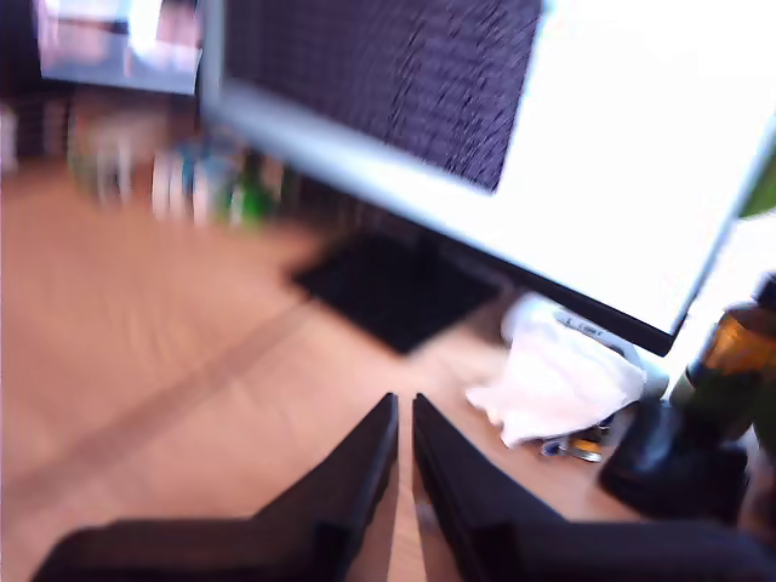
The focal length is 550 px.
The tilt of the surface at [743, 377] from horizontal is 85 deg.
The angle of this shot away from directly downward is 57 deg.
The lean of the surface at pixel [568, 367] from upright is 48 deg.
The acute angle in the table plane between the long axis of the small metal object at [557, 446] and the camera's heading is 73 deg.
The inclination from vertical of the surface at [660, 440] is 89 deg.
